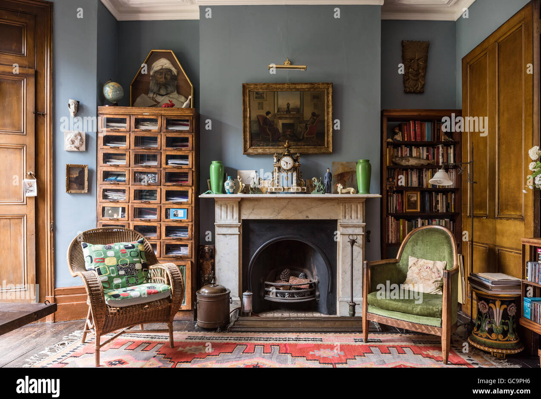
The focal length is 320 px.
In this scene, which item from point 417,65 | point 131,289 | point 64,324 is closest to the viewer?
point 131,289

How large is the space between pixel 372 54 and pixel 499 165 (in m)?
1.88

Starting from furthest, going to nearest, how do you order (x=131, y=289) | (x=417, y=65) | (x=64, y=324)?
(x=417, y=65), (x=64, y=324), (x=131, y=289)

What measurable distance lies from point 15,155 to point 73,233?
3.37 feet

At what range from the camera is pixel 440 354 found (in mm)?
2784

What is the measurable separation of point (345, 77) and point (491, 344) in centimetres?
312

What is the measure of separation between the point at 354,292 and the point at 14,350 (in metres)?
3.35

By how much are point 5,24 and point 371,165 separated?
14.3ft

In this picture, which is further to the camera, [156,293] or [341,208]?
[341,208]

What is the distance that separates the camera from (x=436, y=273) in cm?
305

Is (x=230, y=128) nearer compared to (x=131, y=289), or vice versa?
(x=131, y=289)

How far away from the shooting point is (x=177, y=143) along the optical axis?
12.6ft

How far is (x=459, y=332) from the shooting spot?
335 centimetres

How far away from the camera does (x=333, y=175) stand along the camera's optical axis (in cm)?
394

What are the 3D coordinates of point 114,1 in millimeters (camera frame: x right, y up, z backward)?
(-1925, 2435, -4019)

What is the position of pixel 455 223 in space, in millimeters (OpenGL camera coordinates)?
(2315, -297, -4026)

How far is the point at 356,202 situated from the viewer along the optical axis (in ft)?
12.3

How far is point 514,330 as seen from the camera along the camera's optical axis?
2.75m

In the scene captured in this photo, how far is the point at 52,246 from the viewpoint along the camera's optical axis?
12.0 ft

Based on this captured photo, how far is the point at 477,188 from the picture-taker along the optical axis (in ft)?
11.8

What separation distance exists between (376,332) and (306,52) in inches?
128

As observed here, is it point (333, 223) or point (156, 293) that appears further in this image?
point (333, 223)

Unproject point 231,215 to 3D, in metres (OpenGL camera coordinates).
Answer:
(-0.45, -0.19, -3.80)
